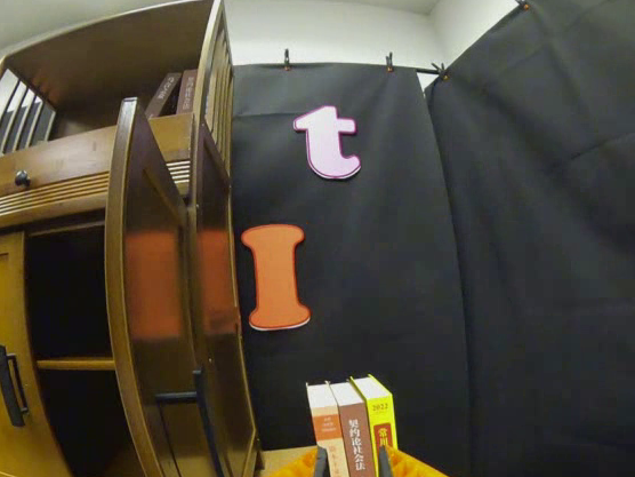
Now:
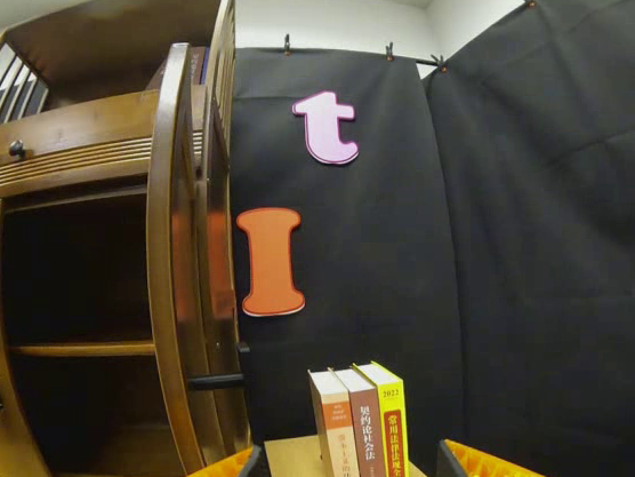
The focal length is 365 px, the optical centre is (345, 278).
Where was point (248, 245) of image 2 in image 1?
[253, 262]
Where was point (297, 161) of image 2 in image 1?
[300, 178]
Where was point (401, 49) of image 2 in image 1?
[401, 59]
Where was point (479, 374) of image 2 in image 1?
[486, 385]
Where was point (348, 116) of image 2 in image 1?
[349, 130]
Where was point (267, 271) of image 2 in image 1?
[273, 287]
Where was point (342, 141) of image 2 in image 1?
[343, 155]
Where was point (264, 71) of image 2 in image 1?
[265, 88]
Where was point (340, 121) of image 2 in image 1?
[341, 136]
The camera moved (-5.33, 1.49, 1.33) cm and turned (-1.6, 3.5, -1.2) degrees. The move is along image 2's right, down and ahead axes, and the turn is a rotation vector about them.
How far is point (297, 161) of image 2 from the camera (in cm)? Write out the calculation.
Same point in image 1: (300, 178)
Lens distortion: too large to triangulate
Estimated depth ≈ 106.0 cm
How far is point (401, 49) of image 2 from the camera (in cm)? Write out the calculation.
Same point in image 1: (401, 59)
Lens distortion: too large to triangulate
Estimated depth ≈ 126.6 cm
